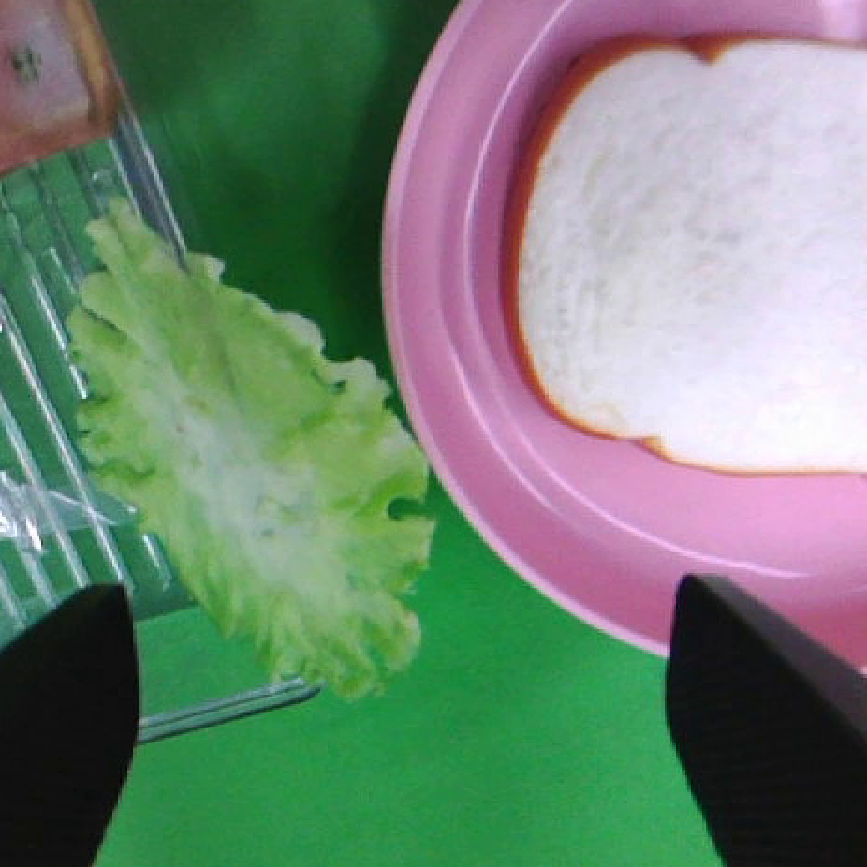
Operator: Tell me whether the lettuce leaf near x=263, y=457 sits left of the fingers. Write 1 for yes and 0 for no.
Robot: 1
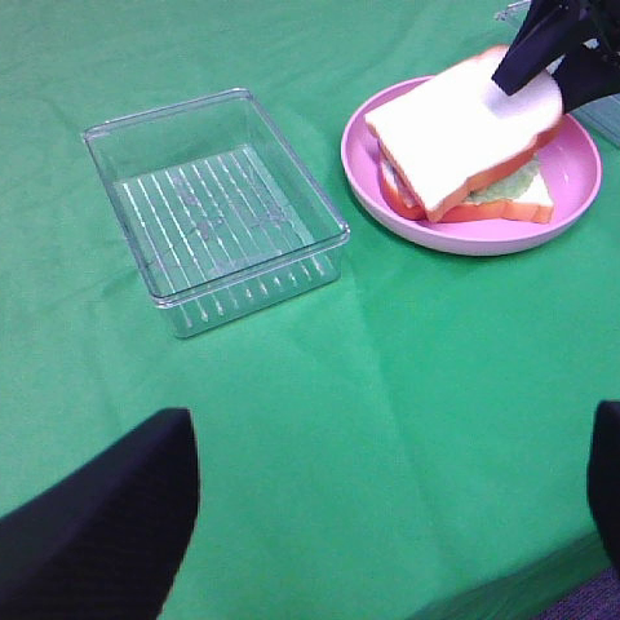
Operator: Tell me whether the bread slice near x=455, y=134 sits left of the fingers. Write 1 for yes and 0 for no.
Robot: 0
